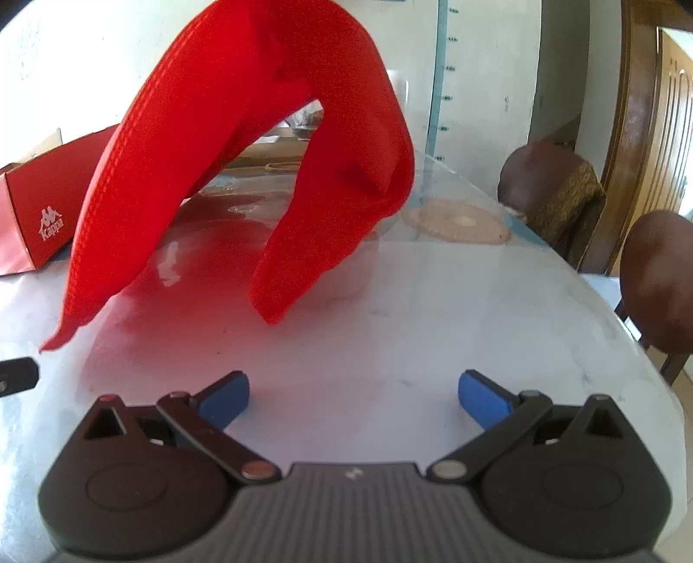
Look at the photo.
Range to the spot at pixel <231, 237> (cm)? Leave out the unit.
30.8

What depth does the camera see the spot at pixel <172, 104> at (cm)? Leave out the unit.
11.5

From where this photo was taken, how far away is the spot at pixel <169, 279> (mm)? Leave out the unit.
243

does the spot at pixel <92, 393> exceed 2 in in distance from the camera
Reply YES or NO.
YES

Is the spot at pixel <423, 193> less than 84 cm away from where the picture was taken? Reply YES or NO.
YES

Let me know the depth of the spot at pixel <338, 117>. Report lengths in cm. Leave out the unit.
14.6

